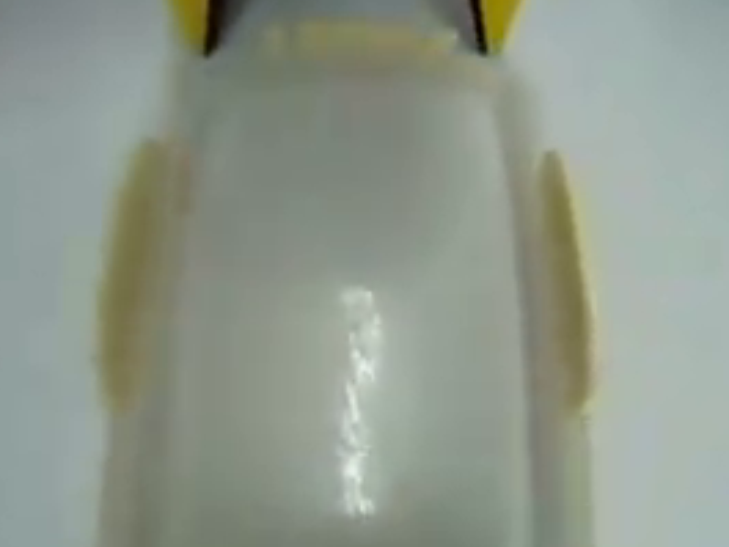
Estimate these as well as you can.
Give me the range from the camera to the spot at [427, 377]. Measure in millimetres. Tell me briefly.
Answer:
138 millimetres.
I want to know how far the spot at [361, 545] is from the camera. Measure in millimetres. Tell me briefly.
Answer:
Somewhere near 119 millimetres.
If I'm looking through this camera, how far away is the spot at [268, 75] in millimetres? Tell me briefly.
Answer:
About 183 millimetres.
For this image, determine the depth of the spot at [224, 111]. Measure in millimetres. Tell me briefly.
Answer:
Roughly 175 millimetres from the viewpoint.
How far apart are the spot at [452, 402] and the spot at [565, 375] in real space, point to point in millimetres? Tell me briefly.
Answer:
~31 millimetres
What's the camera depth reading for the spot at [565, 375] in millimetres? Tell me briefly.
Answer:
Maybe 140 millimetres.
